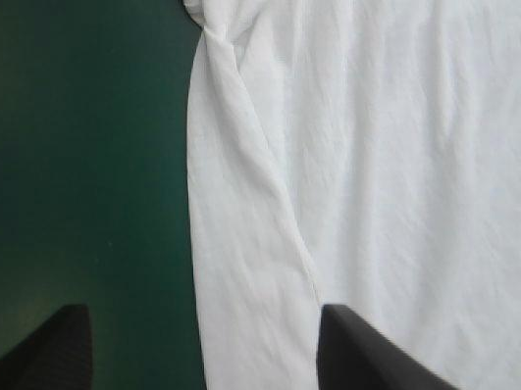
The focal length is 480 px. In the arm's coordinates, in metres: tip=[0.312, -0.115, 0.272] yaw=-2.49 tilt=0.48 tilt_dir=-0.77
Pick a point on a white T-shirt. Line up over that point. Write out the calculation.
White T-shirt: at (364, 147)
Where the gripper would land: (231, 290)
Error right in the image ≈ 0.089 m
Error up in the image ≈ 0.090 m
Image right, in the arm's axes = (cos(yaw), sin(yaw)) = (cos(-2.49), sin(-2.49)) = (-0.795, -0.606)
Image up, in the arm's axes = (-sin(yaw), cos(yaw)) = (0.606, -0.795)
Move = error right × image right + error up × image up = 0.089 × (-0.795, -0.606) + 0.090 × (0.606, -0.795) = (-0.016, -0.125) m
Goal = tip + move = (0.312, -0.115) + (-0.016, -0.125) = (0.296, -0.240) m
Length of the move = √((-0.016)² + (-0.125)²) = 0.126 m
Already lined up (within 0.02 m)? 0.126 ≥ 0.02, so no
